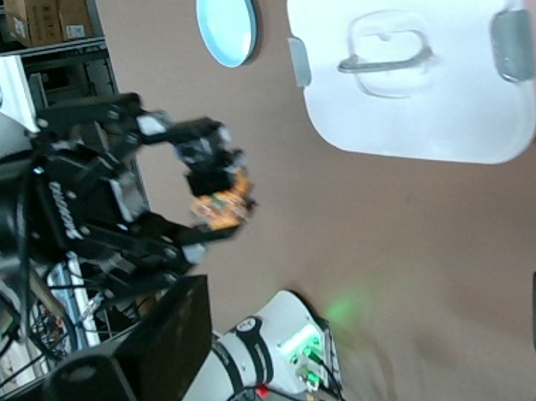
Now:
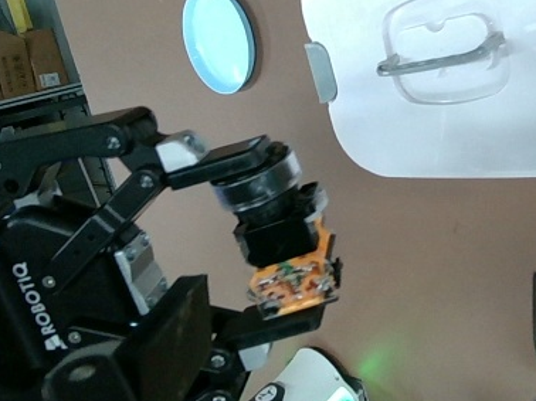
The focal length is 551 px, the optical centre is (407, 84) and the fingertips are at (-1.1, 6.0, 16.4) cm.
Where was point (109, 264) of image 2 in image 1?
[108, 187]
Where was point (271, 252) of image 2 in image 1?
[205, 189]
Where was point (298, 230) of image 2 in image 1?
[222, 176]
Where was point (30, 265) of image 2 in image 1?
[61, 185]
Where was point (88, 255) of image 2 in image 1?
[95, 181]
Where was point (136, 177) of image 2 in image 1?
[125, 136]
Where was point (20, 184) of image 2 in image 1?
[57, 135]
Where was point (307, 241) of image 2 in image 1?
[226, 184]
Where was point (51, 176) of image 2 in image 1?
[76, 131]
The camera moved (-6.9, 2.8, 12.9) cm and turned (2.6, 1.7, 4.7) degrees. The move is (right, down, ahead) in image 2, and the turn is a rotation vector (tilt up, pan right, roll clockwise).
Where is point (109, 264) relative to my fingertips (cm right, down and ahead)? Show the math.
In image 1: (108, 187)
Lens distortion: small
Without the rotation = (108, 187) rotated by (-2.6, -1.7, -4.7) degrees = (94, 241)
Parallax in y = 241 - 264 = -23 px
Pixels from centre = 241 - 84 = 157 px
Depth = (focal length * move down - pixels from centre * move ahead) / parallax = (551 * 2.8 - 157 * 12.9) / (-23) = (1542.8 - 2025.3) / (-23) = -482.5 / (-23) = 21.0 cm
Right of the camera = (x - centre x) * depth / focal length = (109 - 407) * 21.0 / 551 = -11.4 cm
Down from the camera = (y - centre y) * depth / focal length = (264 - 84) * 21.0 / 551 = 6.9 cm
From the fingertips = (right, down, depth) - fingertips = (-11.4, 6.9, 21.0) - (-1.1, 6.0, 16.4) = (-10.3, 0.9, 4.6) cm
Would closing now pinch that exact spot? no
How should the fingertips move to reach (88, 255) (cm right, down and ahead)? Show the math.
In image 1: (95, 181)
Lens distortion: too large to triangulate
Depth ~ 20.3 cm
Right of the camera ~ -11.9 cm
Down from the camera ~ 6.4 cm
From the fingertips = (right, down, depth) - fingertips = (-11.9, 6.4, 20.3) - (-1.1, 6.0, 16.4) = (-10.8, 0.4, 3.9) cm
Would closing now pinch that exact spot? no
